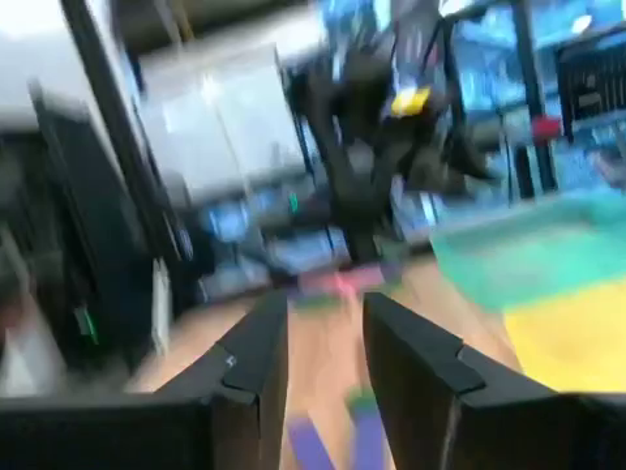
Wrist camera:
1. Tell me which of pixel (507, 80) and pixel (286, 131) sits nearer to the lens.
pixel (507, 80)
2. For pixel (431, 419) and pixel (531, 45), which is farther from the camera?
pixel (531, 45)
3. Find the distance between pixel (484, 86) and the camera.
270 cm
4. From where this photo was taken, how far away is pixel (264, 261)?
82 cm
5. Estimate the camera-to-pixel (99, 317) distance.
84 cm
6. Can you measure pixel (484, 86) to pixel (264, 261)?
242 cm
